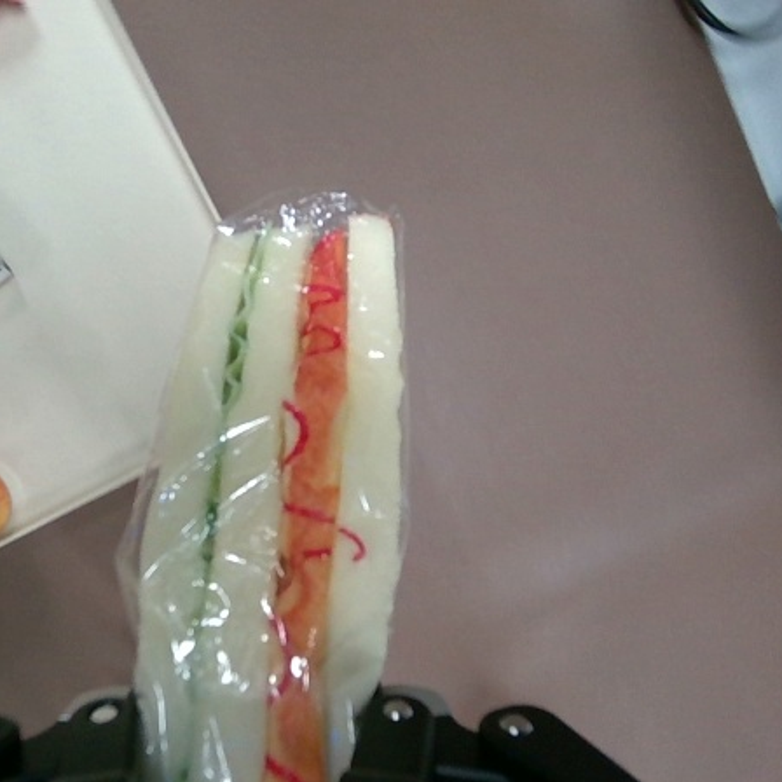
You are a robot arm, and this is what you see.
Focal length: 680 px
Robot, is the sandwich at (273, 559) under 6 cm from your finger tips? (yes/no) Yes
